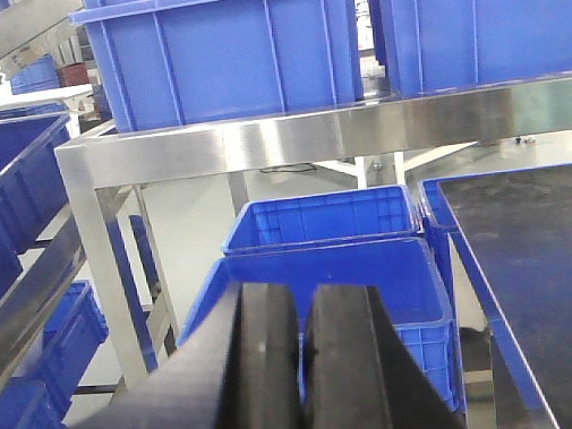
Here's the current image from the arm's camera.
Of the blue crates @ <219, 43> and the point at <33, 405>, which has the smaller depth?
blue crates @ <219, 43>
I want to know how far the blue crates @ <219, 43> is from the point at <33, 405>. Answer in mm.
849
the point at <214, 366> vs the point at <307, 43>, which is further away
point at <307, 43>
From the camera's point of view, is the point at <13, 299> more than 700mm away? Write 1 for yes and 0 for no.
1
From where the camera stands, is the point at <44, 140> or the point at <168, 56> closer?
point at <168, 56>
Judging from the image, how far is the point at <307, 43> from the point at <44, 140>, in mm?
783
